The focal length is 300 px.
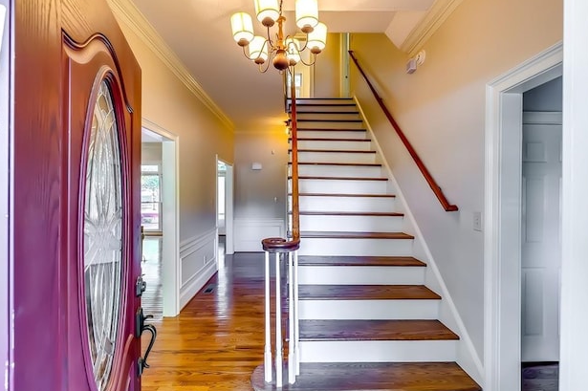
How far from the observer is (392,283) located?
2479mm

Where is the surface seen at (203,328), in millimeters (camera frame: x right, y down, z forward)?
(-919, 1345, 3029)

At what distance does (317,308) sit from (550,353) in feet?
6.05

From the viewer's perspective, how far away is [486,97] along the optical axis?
1.69 metres

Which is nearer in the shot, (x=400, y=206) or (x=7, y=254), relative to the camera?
(x=7, y=254)

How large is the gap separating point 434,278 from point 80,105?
2.43 m

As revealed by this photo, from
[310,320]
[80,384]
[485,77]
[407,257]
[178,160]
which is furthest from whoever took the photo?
[178,160]

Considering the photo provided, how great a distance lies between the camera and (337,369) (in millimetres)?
1925

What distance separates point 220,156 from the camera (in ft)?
17.7

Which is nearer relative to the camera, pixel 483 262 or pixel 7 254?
pixel 7 254

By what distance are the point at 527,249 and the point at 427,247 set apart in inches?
27.1

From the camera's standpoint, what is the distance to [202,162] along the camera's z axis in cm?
428

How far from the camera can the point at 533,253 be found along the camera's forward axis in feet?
7.41

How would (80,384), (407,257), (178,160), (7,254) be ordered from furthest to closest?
(178,160) > (407,257) > (80,384) > (7,254)

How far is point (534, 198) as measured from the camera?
225 centimetres

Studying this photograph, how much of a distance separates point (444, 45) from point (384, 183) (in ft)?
5.15

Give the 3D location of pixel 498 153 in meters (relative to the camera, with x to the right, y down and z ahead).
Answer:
(1.13, -0.23, 1.64)

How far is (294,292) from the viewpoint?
185 cm

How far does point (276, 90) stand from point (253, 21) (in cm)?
149

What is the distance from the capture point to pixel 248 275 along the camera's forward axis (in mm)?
4855

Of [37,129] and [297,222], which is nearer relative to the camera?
[37,129]

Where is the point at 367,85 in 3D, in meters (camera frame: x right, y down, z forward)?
(1.07, -1.60, 4.33)

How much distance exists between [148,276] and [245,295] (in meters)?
2.01
